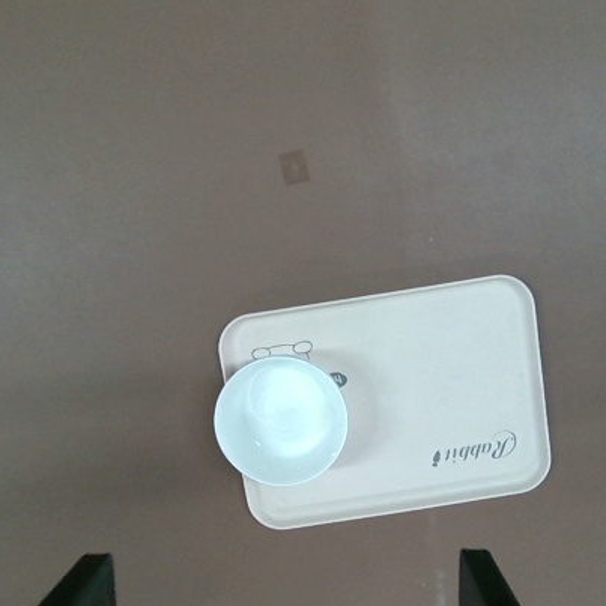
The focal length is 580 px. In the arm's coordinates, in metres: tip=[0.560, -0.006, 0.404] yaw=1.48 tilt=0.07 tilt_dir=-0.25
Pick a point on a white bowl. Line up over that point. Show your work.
White bowl: at (280, 409)
Spot straight below the gripper: (320, 340)
Gap right in the picture ≈ -0.040 m
Gap up in the picture ≈ -0.064 m
Picture right, in the arm's axes = (cos(yaw), sin(yaw)) = (cos(1.48), sin(1.48)) = (0.091, 0.996)
Picture up, in the arm's axes = (-sin(yaw), cos(yaw)) = (-0.996, 0.091)
Move = gap right × picture right + gap up × picture up = -0.040 × (0.091, 0.996) + (-0.064) × (-0.996, 0.091) = (0.060, -0.046) m
New position = tip + move = (0.560, -0.006) + (0.060, -0.046) = (0.620, -0.052) m
Distance to move = √(0.060² + (-0.046)²) = 0.076 m
Lined up already (within 0.02 m)? 0.076 ≥ 0.02, so no
